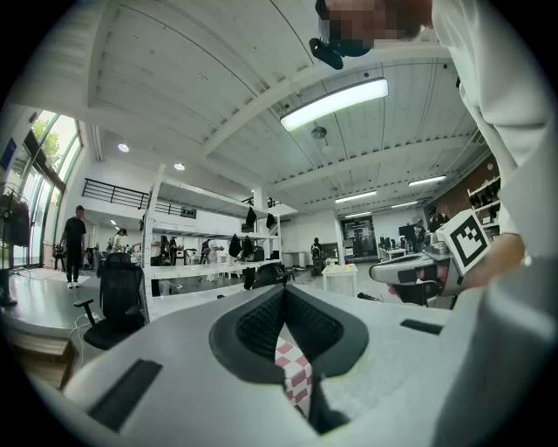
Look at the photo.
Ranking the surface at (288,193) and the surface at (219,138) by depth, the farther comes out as the surface at (288,193).
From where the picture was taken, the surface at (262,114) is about 1.41 m away.
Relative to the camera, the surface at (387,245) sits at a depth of 3.92 m.
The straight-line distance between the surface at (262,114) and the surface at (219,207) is 1.39 m.
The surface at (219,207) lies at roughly 1.78 m from the camera.
